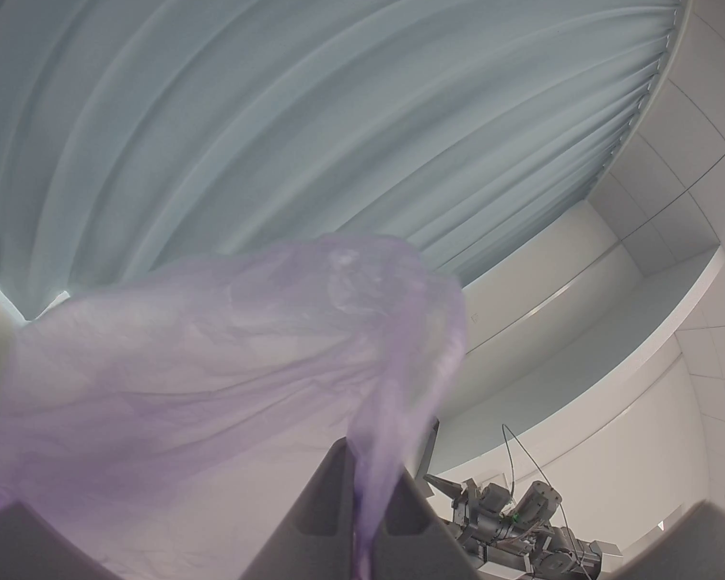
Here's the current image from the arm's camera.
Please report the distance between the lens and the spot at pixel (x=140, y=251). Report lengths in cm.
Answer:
37.6
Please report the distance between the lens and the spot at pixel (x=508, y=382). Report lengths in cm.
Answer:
201.9
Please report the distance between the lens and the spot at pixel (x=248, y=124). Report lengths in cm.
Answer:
35.6
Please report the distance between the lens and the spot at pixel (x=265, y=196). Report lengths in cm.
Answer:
47.7
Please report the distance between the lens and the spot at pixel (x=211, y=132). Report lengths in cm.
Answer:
31.4
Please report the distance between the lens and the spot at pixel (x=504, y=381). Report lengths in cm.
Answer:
203.3
